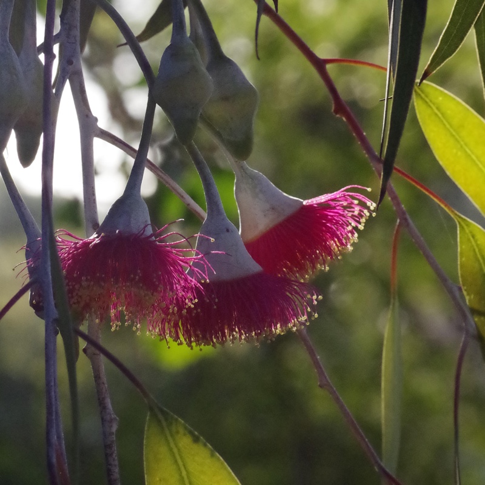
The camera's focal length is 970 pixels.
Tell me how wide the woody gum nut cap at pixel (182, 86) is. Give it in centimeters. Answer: 1.5 centimeters
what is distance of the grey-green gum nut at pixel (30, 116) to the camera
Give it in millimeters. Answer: 262 millimeters
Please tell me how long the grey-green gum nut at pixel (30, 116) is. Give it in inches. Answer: 1.2 inches
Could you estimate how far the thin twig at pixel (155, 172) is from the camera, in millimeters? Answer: 294 millimeters
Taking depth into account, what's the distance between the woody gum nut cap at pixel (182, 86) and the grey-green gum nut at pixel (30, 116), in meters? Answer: 0.047 meters
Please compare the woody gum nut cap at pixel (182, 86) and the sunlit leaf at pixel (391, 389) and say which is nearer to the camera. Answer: The woody gum nut cap
